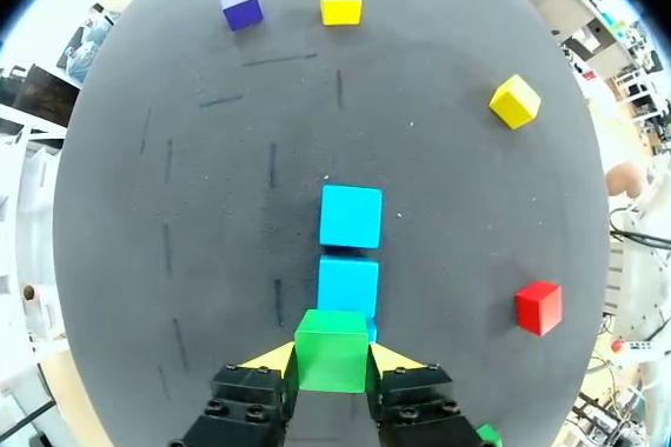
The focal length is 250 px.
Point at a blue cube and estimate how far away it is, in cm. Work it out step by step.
Location: (350, 208)
Opposite edges: (349, 246), (353, 187)
Apparent size = sqrt((353 - 349)^2 + (246 - 187)^2) = 59 px
True size: about 3.0 cm
Distance from the camera = focal length * true size / apparent size = 250 * 3.0 / 59 = 12.7 cm
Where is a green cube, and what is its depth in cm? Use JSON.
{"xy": [329, 338], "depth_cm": 9.8}
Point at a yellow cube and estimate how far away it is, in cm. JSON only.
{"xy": [515, 100], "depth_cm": 12.0}
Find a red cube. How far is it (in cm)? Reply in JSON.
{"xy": [538, 300], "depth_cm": 12.8}
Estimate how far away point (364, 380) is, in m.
0.098
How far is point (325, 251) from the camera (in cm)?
15.2
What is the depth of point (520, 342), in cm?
15.7
